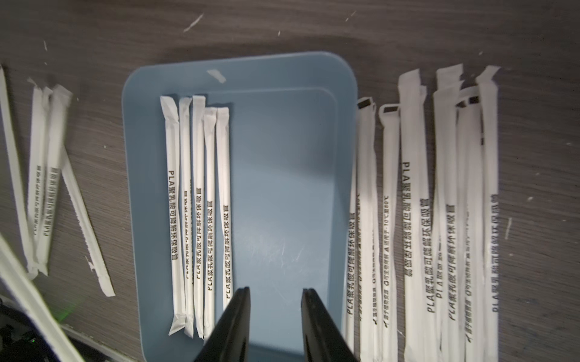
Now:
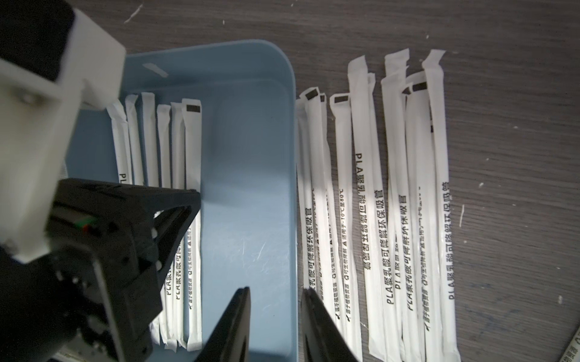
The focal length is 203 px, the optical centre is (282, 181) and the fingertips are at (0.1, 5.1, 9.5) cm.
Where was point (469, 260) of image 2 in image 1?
[514, 273]
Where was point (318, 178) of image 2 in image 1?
[364, 184]
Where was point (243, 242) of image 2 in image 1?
[283, 242]
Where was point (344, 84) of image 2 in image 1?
[394, 95]
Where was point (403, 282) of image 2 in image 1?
[445, 291]
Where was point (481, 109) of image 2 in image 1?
[534, 125]
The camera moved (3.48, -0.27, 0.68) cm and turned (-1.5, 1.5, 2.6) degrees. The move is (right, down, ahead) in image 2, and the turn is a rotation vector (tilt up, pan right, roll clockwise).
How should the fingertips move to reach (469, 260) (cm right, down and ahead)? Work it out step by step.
In image 1: (514, 273)
Lens distortion: small
Corrected for the turn = (514, 273) rotated by (1.5, -1.5, -2.6) degrees = (503, 254)
Shift in x = 503 - 469 = 34 px
Pixels from centre = 503 - 282 = 221 px
Depth = (focal length * move right - pixels from centre * move ahead) / shift = (203 * 3.48 - 221 * 0.68) / 34 = (706.44 - 150.28) / 34 = 556.16 / 34 = 16.4 cm
Right of the camera ≈ 15.2 cm
Down from the camera ≈ 5.9 cm
From the fingertips = (right, down, depth) - fingertips = (15.2, 5.9, 16.4) - (0.1, 5.1, 9.5) = (15.1, 0.8, 6.9) cm
Would closing now pinch that exact spot? no
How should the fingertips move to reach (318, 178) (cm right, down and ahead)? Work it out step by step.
In image 1: (364, 184)
Lens distortion: small
Corrected for the turn = (364, 184) rotated by (1.5, -1.5, -2.6) degrees = (358, 175)
Shift in x = 358 - 318 = 40 px
Pixels from centre = 358 - 282 = 76 px
Depth = (focal length * move right - pixels from centre * move ahead) / shift = (203 * 3.48 - 76 * 0.68) / 40 = (706.44 - 51.68) / 40 = 654.76 / 40 = 16.4 cm
Right of the camera = (x - centre x) * depth / focal length = (318 - 282) * 16.4 / 203 = 2.9 cm
Down from the camera = (y - centre y) * depth / focal length = (178 - 181) * 16.4 / 203 = -0.2 cm
From the fingertips = (right, down, depth) - fingertips = (2.9, -0.2, 16.4) - (0.1, 5.1, 9.5) = (2.8, -5.3, 6.9) cm
Would closing now pinch that exact spot? no
